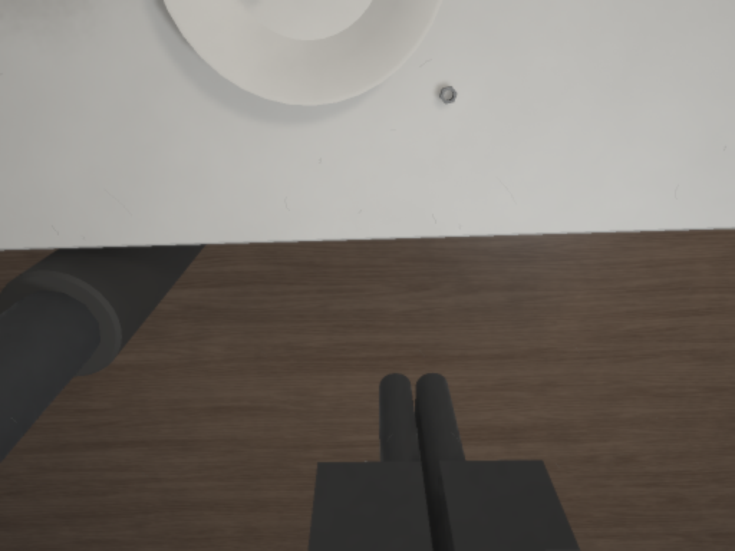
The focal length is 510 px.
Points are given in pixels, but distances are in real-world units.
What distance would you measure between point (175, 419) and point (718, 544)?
1.477 metres

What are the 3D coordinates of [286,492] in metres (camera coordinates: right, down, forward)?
(-0.209, 0.560, 1.316)

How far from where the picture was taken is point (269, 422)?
122.2 centimetres

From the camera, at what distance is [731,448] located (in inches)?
49.38

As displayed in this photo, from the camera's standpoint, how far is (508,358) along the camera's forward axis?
114.6 cm

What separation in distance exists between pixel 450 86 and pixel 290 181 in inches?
4.77

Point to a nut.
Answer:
(452,98)

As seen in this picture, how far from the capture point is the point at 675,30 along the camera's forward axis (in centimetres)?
31.2

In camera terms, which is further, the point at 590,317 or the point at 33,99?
the point at 590,317

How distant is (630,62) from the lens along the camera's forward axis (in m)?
0.319

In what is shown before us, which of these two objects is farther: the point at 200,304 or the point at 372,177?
the point at 200,304

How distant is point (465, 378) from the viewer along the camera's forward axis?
45.99 inches

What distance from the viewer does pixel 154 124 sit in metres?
0.334

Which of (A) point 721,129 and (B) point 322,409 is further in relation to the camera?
(B) point 322,409

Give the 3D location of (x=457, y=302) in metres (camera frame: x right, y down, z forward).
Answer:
(0.191, 0.056, 1.087)

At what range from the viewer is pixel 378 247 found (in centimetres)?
103.6

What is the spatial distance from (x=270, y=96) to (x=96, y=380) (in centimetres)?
108.8

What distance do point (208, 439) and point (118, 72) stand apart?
108.7 centimetres
